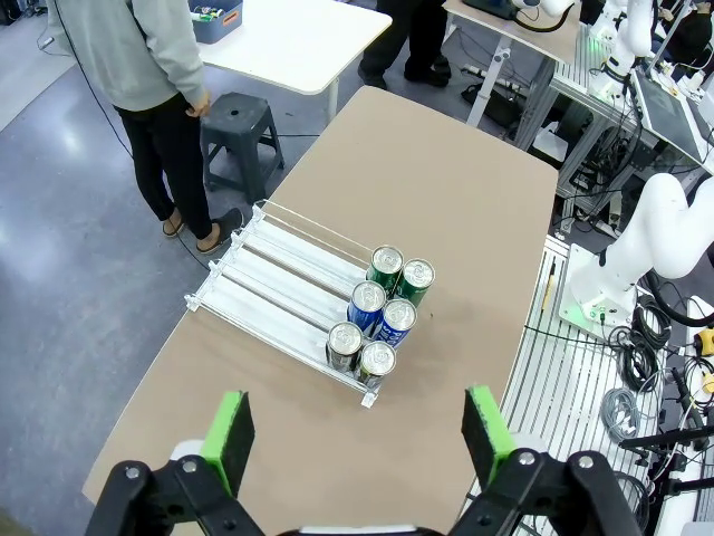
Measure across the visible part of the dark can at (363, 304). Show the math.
True size ≈ 4.7 cm
Edge pixels: (351, 300), (380, 311)
Size in pixels = √((380 − 351)² + (311 − 300)²) = 31 px
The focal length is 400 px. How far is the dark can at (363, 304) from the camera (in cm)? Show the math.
Depth = focal length × true size / size in pixels = 400 × 4.7 / 31 = 60.6 cm
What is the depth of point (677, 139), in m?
1.338
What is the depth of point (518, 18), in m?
1.434
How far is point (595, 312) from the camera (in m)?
0.915
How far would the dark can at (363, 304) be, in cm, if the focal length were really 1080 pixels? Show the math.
Depth = focal length × true size / size in pixels = 1080 × 4.7 / 31 = 163.7 cm
